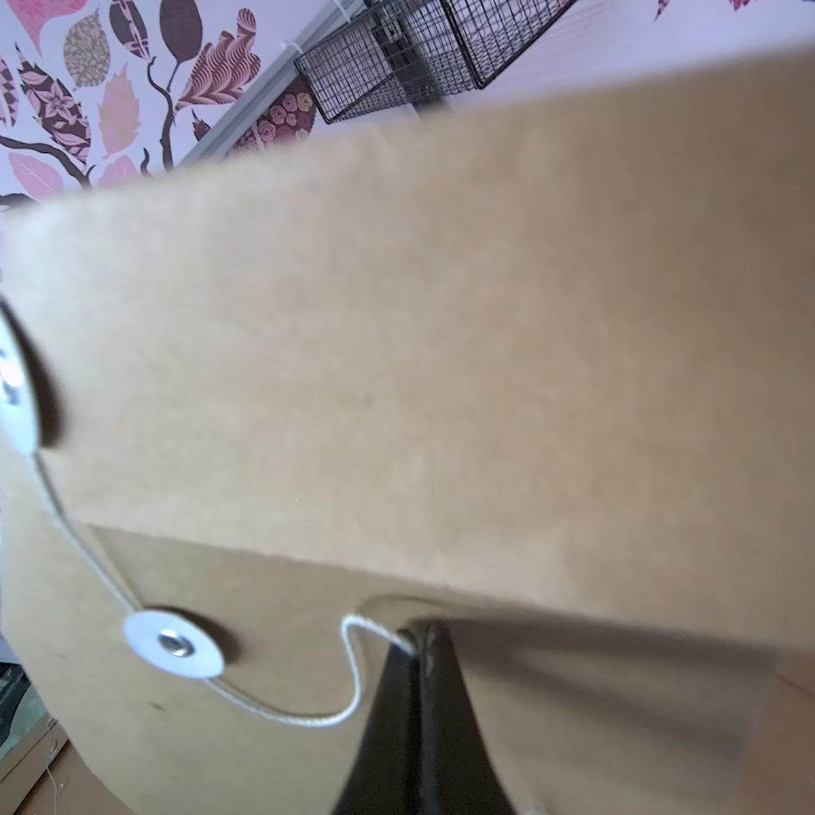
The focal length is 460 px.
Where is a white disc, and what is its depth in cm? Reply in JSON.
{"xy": [162, 635], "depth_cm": 11.5}
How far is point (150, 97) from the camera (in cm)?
60.3
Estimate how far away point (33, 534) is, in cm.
11.7
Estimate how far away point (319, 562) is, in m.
0.08
